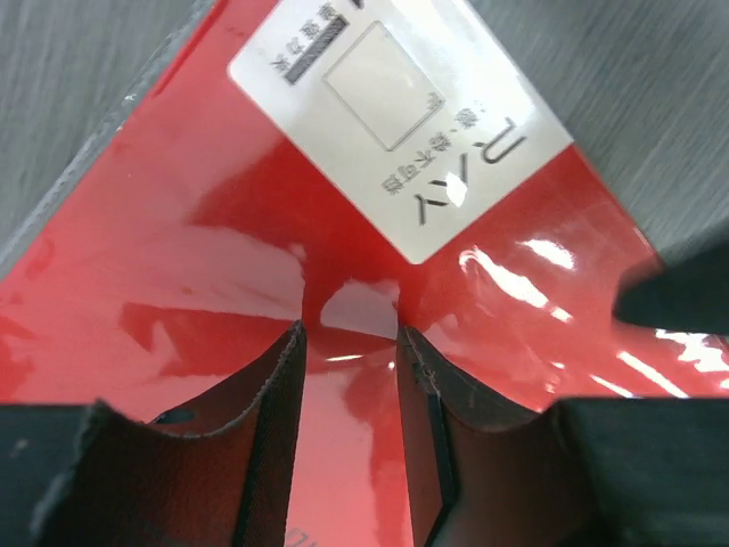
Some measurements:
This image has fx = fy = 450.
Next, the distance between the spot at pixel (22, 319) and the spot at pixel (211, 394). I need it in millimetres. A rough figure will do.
Around 114 mm.
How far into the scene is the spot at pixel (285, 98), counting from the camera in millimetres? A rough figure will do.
Around 121 mm.
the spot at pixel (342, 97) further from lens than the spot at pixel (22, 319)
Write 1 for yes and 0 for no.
0
